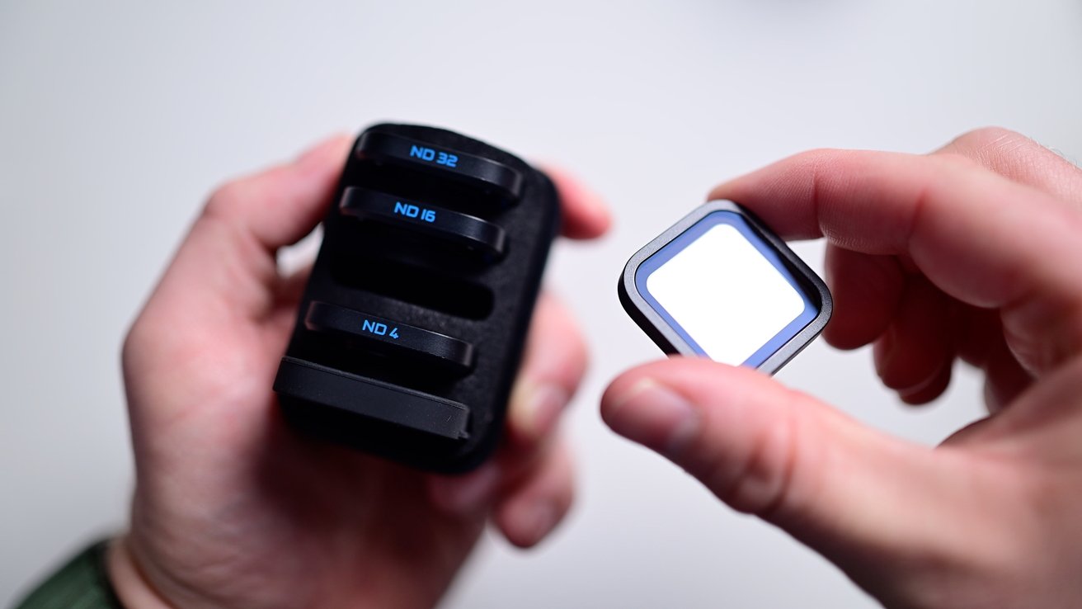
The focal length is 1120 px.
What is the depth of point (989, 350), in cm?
27.0
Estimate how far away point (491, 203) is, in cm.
23.4
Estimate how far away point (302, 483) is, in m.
0.282
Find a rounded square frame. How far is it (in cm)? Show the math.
Location: (764, 238)
Endpoints: (619, 280), (831, 298)
Size in pixels = √((831 - 619)² + (298 - 280)²) = 213 px
Real size ≈ 4.1 cm
Distance = focal length × real size / size in pixels = 1120 × 4.1 / 213 = 21.6 cm
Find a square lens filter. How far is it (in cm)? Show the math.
Location: (724, 290)
Endpoints: (627, 266), (828, 318)
Size in pixels = √((828 - 627)² + (318 - 266)²) = 208 px
Real size ≈ 4.0 cm
Distance = focal length × real size / size in pixels = 1120 × 4.0 / 208 = 21.5 cm
